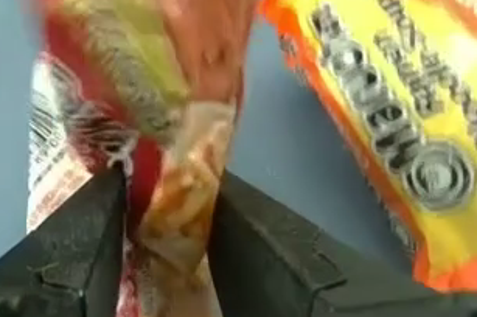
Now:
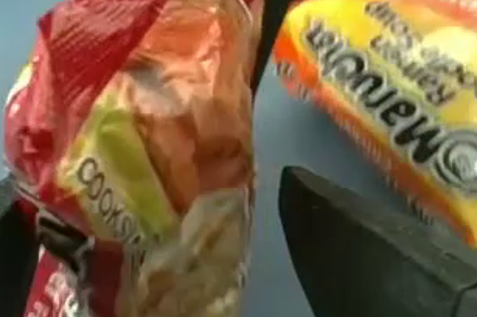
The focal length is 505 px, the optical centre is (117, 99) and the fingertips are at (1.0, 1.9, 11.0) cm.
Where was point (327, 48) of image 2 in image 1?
[329, 35]
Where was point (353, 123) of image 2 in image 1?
[341, 118]
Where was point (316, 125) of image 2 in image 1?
[309, 110]
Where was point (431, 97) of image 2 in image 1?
[419, 103]
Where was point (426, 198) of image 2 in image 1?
[392, 203]
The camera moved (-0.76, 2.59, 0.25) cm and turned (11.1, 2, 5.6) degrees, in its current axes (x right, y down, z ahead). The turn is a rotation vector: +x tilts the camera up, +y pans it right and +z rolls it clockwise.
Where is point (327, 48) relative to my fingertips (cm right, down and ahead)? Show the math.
Match in image 1: (329, 35)
Lens distortion: small
With the camera's turn undone = (329, 35) rotated by (-11.1, -2, -5.6) degrees = (304, 114)
Parallax in y = 114 − 48 = 66 px
Pixels from centre = 114 − 99 = 15 px
Depth = (focal length × move down − pixels from centre × move ahead) ÷ parallax = (505 × 2.59 − 15 × 0.25) ÷ 66 = (1307.95 − 3.75) ÷ 66 = 1304.2 ÷ 66 = 19.8 cm
Right of the camera = (x − centre x) × depth ÷ focal length = (327 − 117) × 19.8 ÷ 505 = 8.2 cm
Down from the camera = (y − centre y) × depth ÷ focal length = (48 − 99) × 19.8 ÷ 505 = -2.0 cm
From the fingertips = (right, down, depth) − fingertips = (8.2, -2.0, 19.8) − (1.0, 1.9, 11.0) = (7.2, -3.9, 8.8) cm
Is that point where the fingertips would close? no
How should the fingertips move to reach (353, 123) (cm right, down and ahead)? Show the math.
Match in image 1: (341, 118)
Lens distortion: small
With the camera's turn undone = (341, 118) rotated by (-11.1, -2, -5.6) degrees = (330, 195)
Parallax in y = 195 − 123 = 72 px
Pixels from centre = 195 − 99 = 96 px
Depth = (focal length × move down − pixels from centre × move ahead) ÷ parallax = (505 × 2.59 − 96 × 0.25) ÷ 72 = (1307.95 − 24) ÷ 72 = 1283.95 ÷ 72 = 17.8 cm
Right of the camera = (x − centre x) × depth ÷ focal length = (353 − 117) × 17.8 ÷ 505 = 8.3 cm
Down from the camera = (y − centre y) × depth ÷ focal length = (123 − 99) × 17.8 ÷ 505 = 0.8 cm
From the fingertips = (right, down, depth) − fingertips = (8.3, 0.8, 17.8) − (1.0, 1.9, 11.0) = (7.3, -1.1, 6.8) cm
Is that point where the fingertips would close? no
